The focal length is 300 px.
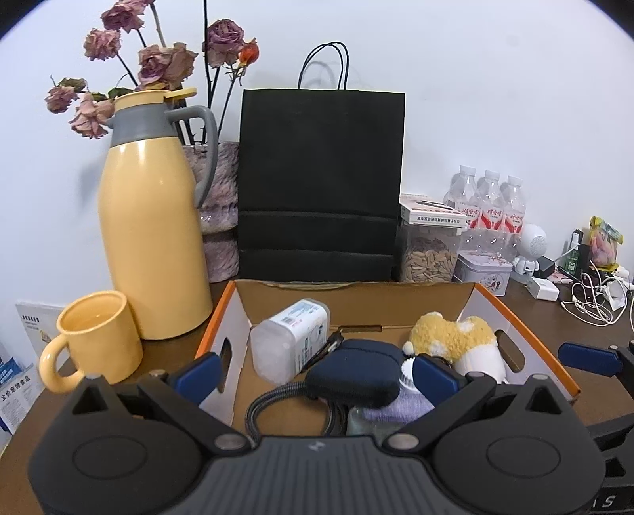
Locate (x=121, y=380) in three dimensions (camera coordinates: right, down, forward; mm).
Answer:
(-225, 108, 270)

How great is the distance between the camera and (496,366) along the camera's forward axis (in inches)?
9.80

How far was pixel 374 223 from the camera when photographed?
0.452 meters

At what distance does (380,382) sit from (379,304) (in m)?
0.178

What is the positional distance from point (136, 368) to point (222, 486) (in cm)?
32.2

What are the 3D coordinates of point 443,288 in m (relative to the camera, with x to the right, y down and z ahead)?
(0.167, 0.003, 0.368)

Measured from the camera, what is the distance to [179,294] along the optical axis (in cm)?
34.1

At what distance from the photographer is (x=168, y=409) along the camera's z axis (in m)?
0.070

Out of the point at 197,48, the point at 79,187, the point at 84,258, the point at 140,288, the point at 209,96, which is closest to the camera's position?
the point at 140,288

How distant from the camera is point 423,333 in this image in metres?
0.306

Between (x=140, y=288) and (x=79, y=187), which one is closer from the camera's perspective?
(x=140, y=288)

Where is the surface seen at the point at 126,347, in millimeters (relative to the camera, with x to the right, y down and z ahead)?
(-215, 69, 275)

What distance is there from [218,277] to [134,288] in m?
0.198

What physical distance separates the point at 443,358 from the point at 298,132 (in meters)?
0.370

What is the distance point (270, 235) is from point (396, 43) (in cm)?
45.4

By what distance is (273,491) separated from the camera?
0.145 ft

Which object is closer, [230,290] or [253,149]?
[230,290]

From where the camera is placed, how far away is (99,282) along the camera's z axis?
61.6cm

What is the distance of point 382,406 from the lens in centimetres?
19.5

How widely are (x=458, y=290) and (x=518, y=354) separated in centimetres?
13.0

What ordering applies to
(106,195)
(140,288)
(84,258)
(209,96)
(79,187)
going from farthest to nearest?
(84,258)
(79,187)
(209,96)
(140,288)
(106,195)

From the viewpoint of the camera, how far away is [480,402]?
76 millimetres

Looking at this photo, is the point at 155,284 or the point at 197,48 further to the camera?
the point at 197,48
